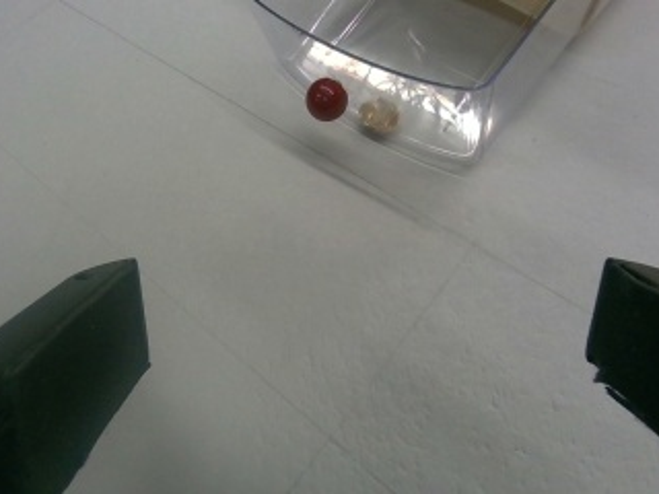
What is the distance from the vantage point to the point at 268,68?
236 mm

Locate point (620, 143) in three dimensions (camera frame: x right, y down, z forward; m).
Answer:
(0.126, -0.045, 0.194)

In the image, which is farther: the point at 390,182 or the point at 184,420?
the point at 390,182

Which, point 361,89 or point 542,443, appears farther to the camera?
point 361,89

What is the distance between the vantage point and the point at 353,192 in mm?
197

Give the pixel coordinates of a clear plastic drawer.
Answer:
(425, 62)

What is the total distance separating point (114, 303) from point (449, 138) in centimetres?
16.8

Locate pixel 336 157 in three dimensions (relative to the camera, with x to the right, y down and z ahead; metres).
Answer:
(0.003, -0.041, 0.206)

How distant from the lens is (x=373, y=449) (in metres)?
0.152

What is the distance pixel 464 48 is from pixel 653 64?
0.286 ft

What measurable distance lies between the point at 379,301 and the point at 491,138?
92 millimetres

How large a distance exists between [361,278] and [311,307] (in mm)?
23

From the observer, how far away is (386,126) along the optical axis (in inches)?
8.28

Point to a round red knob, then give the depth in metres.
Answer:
(326, 99), 0.179 metres

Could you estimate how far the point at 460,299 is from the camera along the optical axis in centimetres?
17.1

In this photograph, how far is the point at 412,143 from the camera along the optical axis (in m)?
0.205

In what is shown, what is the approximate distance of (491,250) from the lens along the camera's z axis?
0.586 ft

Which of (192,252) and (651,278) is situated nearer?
(651,278)

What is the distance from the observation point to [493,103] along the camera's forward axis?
0.691ft
